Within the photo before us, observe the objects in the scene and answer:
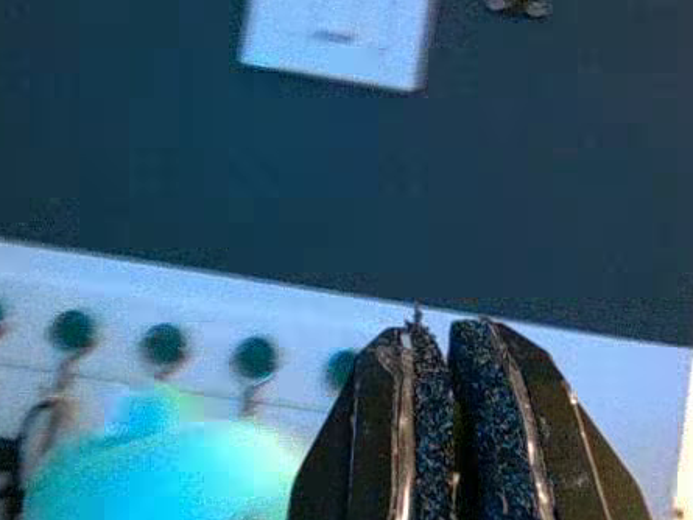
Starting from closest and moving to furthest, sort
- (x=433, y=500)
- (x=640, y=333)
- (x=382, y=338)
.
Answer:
(x=433, y=500)
(x=382, y=338)
(x=640, y=333)

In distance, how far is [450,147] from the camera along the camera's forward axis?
29.3 centimetres

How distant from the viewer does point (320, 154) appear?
0.29 m

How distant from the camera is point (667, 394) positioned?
0.906 ft

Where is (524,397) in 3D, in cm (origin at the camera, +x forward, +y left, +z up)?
(7.8, -2.2, -1.7)

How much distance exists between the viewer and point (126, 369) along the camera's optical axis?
28.5cm

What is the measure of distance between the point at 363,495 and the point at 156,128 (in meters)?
0.27

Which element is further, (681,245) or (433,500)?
(681,245)

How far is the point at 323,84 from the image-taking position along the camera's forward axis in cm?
29.8

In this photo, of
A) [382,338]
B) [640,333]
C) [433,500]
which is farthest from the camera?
[640,333]

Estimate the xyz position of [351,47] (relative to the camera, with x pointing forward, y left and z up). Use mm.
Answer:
(299, -3, 100)

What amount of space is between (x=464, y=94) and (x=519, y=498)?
254 mm

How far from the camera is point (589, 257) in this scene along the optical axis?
285mm

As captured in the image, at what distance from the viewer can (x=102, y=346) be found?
287mm

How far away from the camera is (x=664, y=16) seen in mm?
295

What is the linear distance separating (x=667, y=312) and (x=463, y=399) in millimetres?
234

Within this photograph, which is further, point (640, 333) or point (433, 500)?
point (640, 333)

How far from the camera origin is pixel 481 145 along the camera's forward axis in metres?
0.29

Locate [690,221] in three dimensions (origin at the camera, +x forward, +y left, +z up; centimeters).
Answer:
(28.5, -16.0, 1.8)

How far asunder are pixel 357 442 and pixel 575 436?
26 millimetres

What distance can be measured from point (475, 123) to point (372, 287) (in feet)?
0.30

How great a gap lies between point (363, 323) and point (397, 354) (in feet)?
0.65
